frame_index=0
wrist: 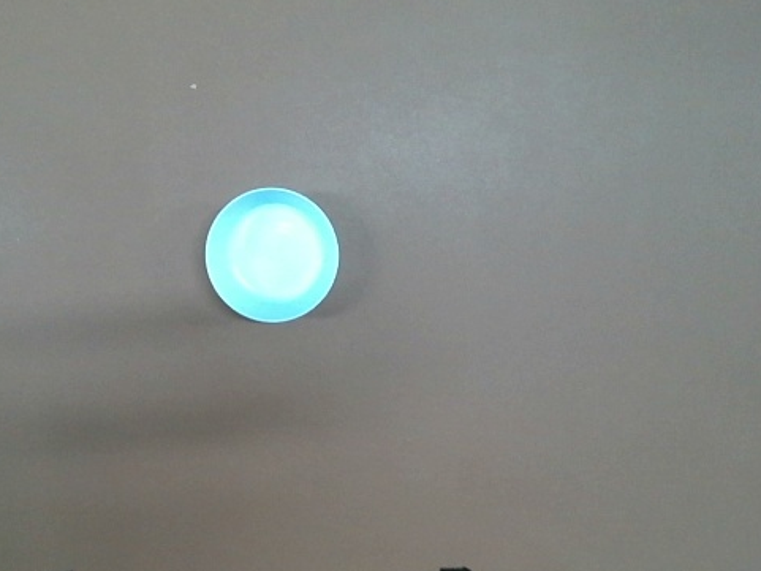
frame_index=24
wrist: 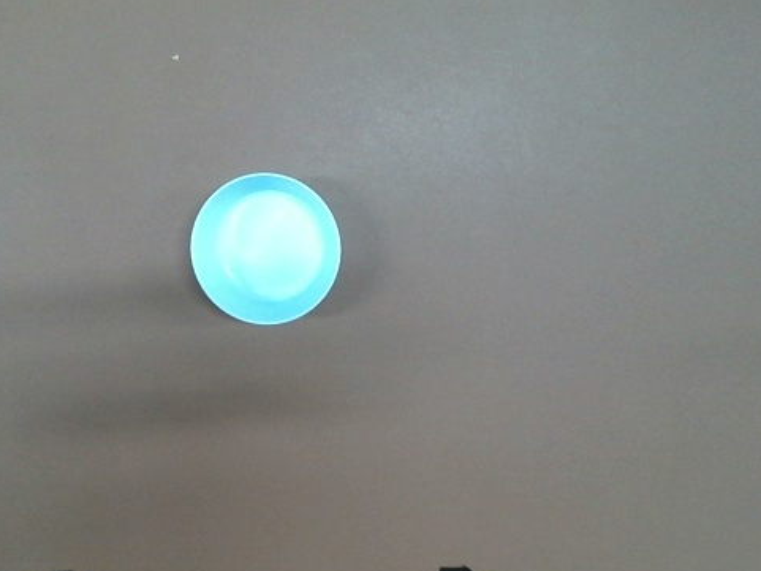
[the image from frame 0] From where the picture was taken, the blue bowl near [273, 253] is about 59.1 cm away.
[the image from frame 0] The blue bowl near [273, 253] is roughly 12.7 cm across.
